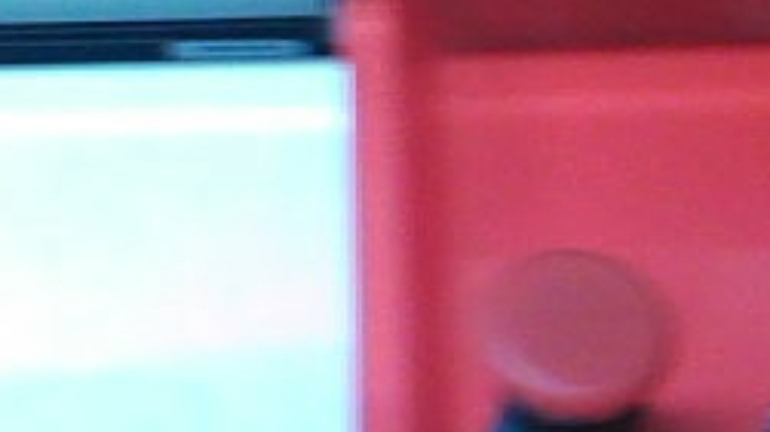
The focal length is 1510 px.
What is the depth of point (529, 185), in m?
0.408
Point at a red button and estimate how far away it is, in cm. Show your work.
Pixel: (575, 329)
Opposite edges: (483, 337), (673, 337)
Size in pixels = 673 − 483 = 190 px
Real size ≈ 3.7 cm
Depth = focal length × real size / size in pixels = 1510 × 3.7 / 190 = 29.4 cm
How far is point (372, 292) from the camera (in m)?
0.359
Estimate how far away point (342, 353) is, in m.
0.389
